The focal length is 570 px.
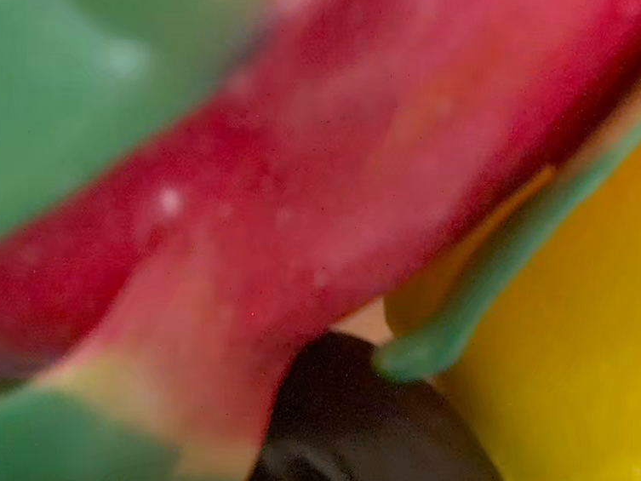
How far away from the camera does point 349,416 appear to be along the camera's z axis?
0.068 m

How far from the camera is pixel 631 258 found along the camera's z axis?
71 millimetres

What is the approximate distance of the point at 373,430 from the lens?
0.068 meters

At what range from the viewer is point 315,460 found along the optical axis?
65 millimetres

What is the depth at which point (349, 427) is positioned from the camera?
2.66 inches

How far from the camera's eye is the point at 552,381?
0.075 meters

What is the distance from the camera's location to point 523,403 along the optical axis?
7.8cm

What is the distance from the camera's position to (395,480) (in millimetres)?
67
